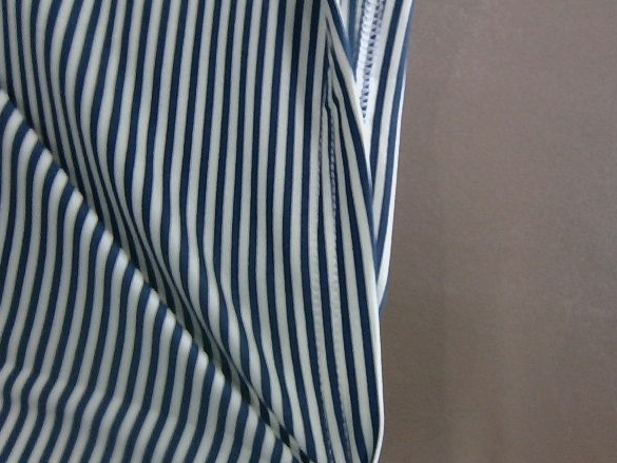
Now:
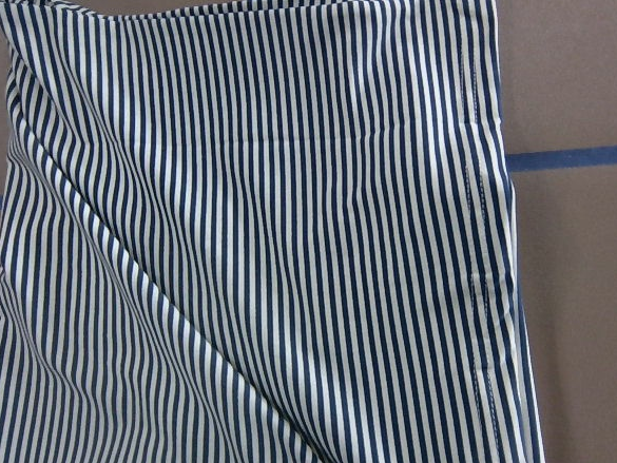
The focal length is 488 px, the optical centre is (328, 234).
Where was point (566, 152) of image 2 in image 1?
out of view
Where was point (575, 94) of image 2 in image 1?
out of view
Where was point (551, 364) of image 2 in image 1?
[437, 152]
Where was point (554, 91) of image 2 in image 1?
out of view
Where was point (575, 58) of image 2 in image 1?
out of view
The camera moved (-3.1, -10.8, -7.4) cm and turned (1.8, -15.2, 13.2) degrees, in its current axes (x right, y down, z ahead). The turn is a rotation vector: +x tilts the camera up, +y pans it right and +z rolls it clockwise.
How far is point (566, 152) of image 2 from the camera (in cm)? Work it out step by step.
Same point in image 1: out of view, so can't triangulate
Depth by eye ≈ 26.0 cm
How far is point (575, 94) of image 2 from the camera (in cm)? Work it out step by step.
Same point in image 1: out of view, so can't triangulate
Depth by eye ≈ 26.4 cm
